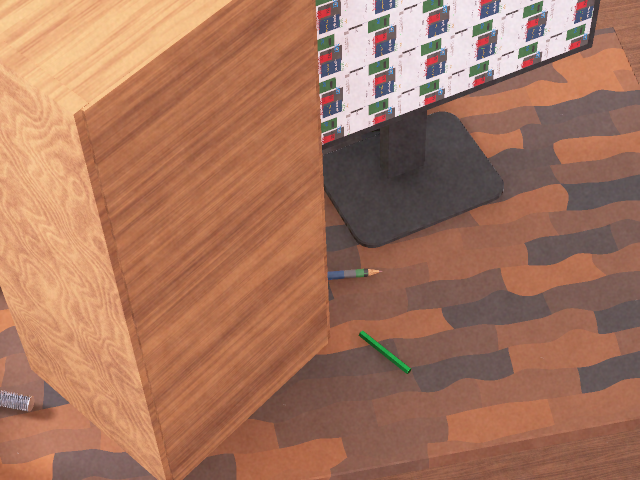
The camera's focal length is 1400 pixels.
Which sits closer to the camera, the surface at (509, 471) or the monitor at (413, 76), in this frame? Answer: The monitor at (413, 76).
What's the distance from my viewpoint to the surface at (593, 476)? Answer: Roughly 248 cm.
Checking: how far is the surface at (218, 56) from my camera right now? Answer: Roughly 121 cm.
